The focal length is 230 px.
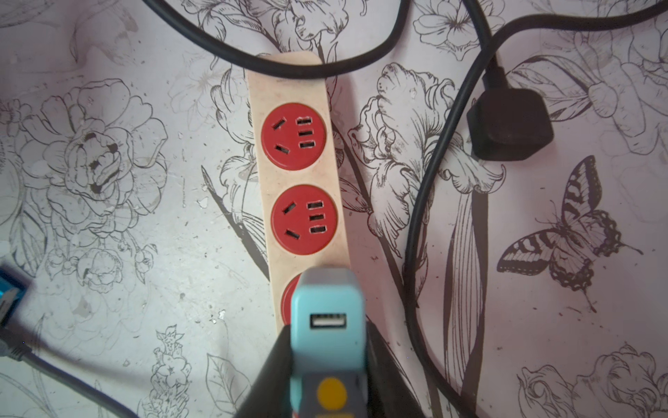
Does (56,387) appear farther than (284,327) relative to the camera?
Yes

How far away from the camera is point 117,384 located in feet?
0.511

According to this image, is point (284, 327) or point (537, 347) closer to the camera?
point (284, 327)

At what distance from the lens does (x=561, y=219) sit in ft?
0.524

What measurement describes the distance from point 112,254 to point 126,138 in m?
0.076

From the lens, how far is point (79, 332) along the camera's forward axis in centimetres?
15.8

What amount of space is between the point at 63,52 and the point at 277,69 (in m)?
0.176

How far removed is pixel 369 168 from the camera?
16.3 cm

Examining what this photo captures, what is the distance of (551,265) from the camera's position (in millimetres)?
158

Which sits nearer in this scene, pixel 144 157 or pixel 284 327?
pixel 284 327

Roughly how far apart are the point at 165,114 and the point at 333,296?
0.566 ft

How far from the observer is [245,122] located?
16.6 centimetres

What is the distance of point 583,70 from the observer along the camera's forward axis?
165 mm

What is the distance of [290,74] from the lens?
0.131 metres

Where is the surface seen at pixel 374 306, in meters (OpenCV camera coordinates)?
(0.031, 0.063, 0.156)

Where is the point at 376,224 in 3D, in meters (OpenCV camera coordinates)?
(0.033, 0.013, 0.160)

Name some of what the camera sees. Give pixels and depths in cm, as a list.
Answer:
- charger (326, 308): 7.9 cm
- strip (297, 83): 13.8 cm

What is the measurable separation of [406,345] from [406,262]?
0.167 ft
